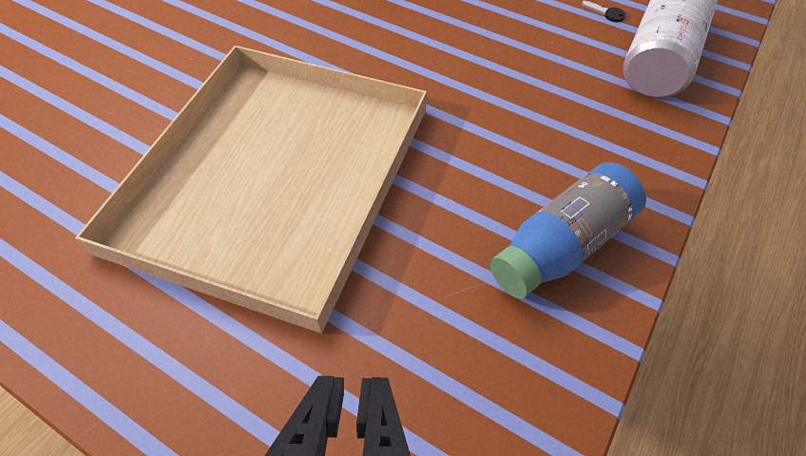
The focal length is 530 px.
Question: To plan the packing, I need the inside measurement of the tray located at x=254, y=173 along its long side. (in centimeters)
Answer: About 20 cm

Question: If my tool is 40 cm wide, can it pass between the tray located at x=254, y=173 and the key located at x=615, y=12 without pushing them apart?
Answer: No

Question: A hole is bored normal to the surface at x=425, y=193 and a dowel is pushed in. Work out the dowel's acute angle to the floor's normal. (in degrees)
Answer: About 0°

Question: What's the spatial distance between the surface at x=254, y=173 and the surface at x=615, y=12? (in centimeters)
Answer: About 37 cm

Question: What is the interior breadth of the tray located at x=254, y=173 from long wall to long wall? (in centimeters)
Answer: About 17 cm

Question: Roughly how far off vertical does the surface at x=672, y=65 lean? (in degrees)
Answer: About 0°

